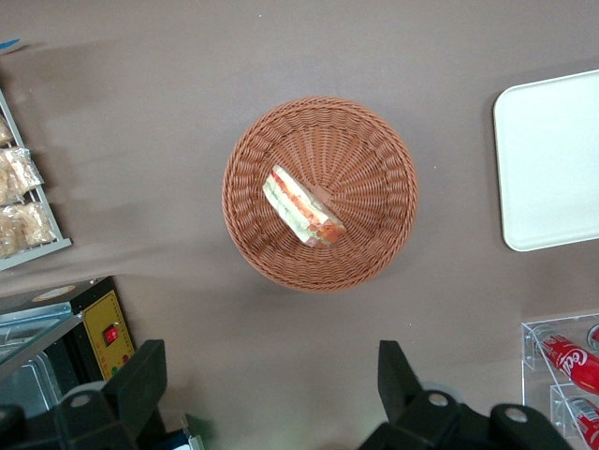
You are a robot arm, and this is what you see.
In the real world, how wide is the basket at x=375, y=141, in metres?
Just about 0.292 metres.
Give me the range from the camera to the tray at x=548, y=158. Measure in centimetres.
That's 57.5 centimetres.
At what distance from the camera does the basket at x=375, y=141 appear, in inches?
Around 21.5 inches.
